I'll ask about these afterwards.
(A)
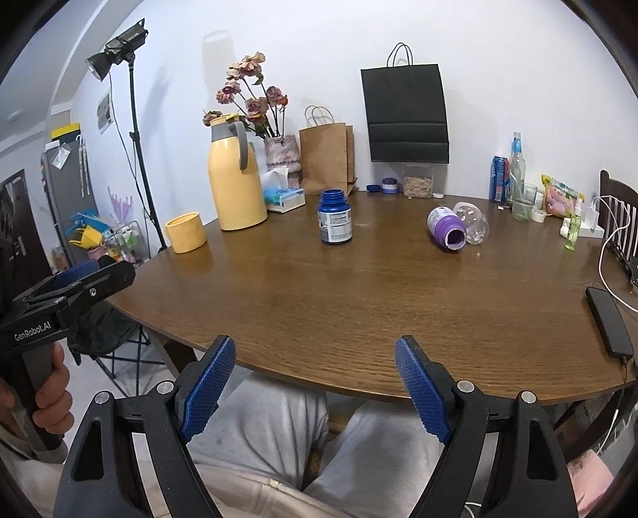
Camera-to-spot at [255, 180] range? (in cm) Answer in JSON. {"answer_cm": 59.4}
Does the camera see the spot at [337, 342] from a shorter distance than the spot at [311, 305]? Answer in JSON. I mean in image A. {"answer": true}
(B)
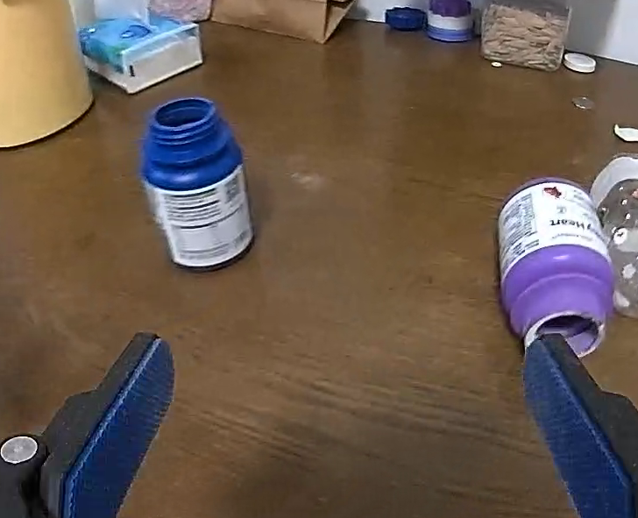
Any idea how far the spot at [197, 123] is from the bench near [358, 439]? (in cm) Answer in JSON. {"answer_cm": 18.6}
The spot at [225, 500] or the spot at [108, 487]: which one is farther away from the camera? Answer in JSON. {"answer": "spot at [225, 500]"}
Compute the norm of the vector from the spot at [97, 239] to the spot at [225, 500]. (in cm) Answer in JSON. {"answer_cm": 22.0}
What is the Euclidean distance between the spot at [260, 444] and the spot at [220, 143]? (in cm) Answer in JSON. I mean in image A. {"answer_cm": 63.2}
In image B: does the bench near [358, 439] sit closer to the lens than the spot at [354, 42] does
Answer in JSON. {"answer": true}
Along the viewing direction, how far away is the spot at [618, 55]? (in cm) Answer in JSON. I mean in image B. {"answer_cm": 57.5}
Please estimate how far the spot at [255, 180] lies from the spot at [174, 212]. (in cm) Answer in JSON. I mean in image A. {"answer_cm": 103.8}
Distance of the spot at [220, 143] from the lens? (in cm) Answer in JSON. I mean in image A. {"answer_cm": 52.2}
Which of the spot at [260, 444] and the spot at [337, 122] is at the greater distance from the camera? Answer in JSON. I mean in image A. {"answer": "spot at [337, 122]"}
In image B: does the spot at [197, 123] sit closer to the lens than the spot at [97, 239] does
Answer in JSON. {"answer": true}
